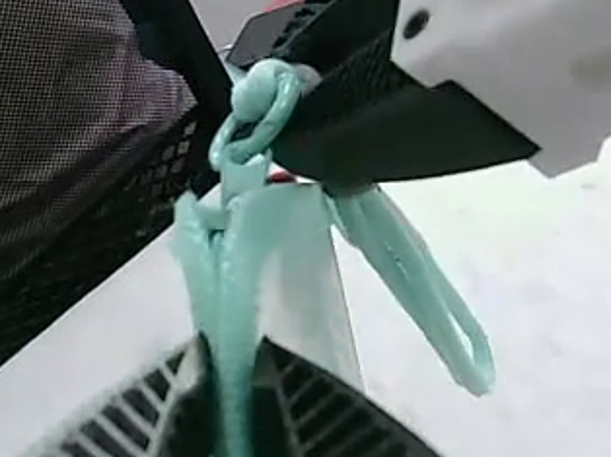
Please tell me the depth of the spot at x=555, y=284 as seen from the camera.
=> The estimated depth of the spot at x=555, y=284 from the camera is 15.7 inches.
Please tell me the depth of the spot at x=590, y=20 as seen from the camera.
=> The estimated depth of the spot at x=590, y=20 from the camera is 5.4 inches.
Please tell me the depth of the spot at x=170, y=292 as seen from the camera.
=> The estimated depth of the spot at x=170, y=292 from the camera is 22.6 inches.
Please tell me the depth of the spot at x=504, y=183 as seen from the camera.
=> The estimated depth of the spot at x=504, y=183 from the camera is 18.4 inches.
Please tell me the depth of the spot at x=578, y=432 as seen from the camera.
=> The estimated depth of the spot at x=578, y=432 from the camera is 13.5 inches.
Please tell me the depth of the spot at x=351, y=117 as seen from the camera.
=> The estimated depth of the spot at x=351, y=117 from the camera is 7.1 inches.
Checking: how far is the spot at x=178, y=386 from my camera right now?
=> The camera sees the spot at x=178, y=386 at a depth of 4.7 inches.
